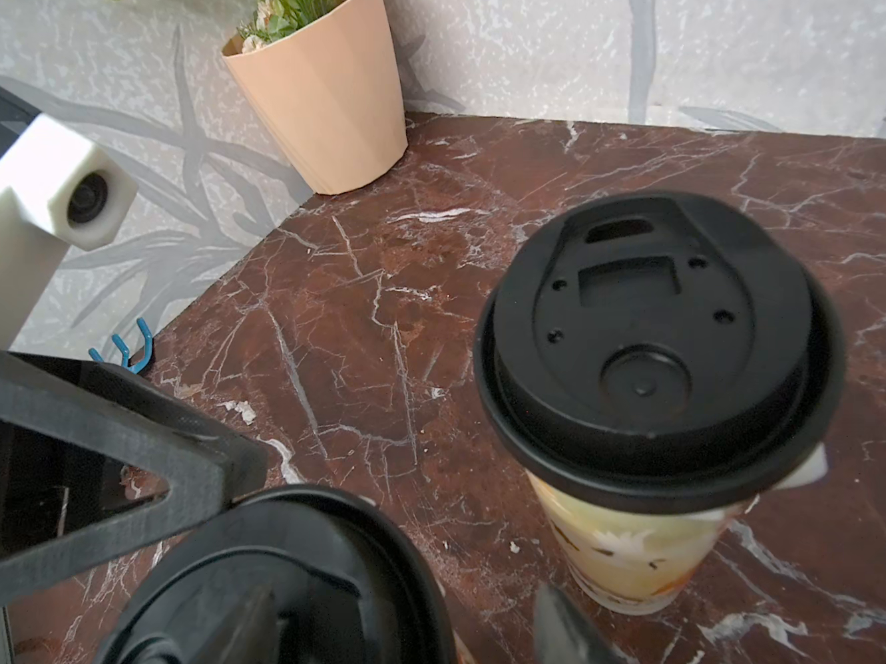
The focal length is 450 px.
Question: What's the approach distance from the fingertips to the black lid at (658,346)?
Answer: 35 millimeters

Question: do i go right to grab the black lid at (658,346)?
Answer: yes

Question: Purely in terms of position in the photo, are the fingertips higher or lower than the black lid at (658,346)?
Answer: lower

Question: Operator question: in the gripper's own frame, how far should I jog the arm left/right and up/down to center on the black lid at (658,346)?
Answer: 61 millimeters right, then 40 millimeters up

